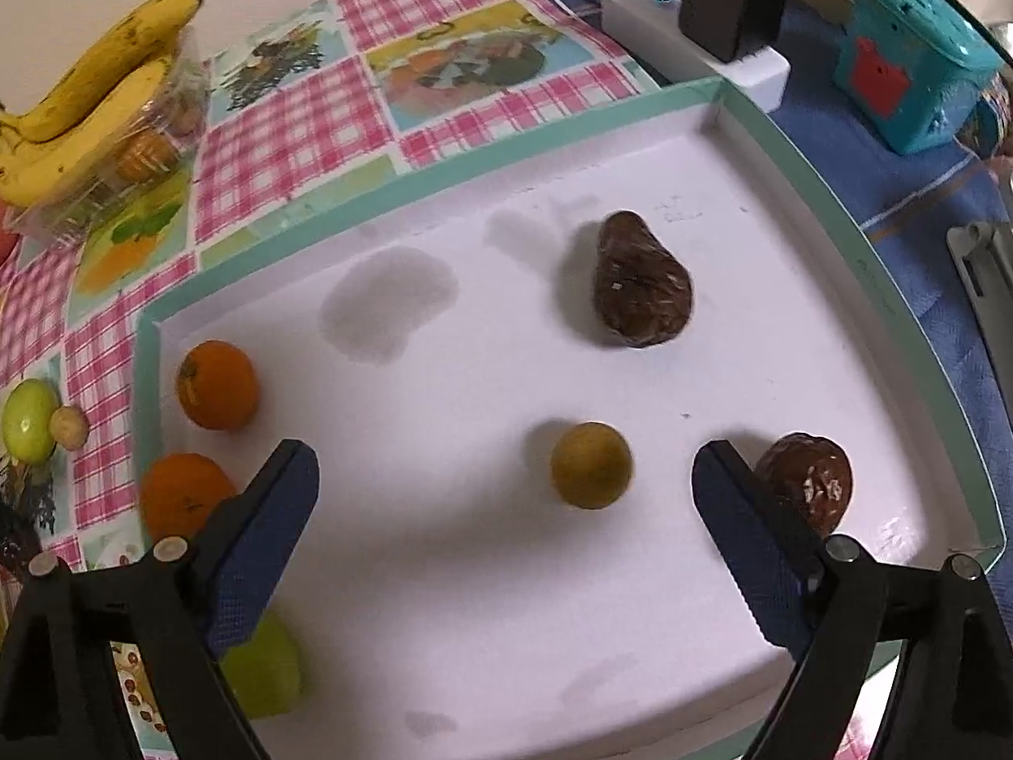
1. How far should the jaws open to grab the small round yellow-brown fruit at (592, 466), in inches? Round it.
About 1in, judging by the image.
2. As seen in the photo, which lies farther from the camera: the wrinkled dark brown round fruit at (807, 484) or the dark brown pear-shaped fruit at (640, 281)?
The dark brown pear-shaped fruit is the more distant one.
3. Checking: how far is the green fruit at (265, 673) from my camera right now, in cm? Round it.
It's about 11cm away.
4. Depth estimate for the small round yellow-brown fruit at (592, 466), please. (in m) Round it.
0.14m.
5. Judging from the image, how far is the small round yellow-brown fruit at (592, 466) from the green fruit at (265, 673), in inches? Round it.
I'd say 5in.
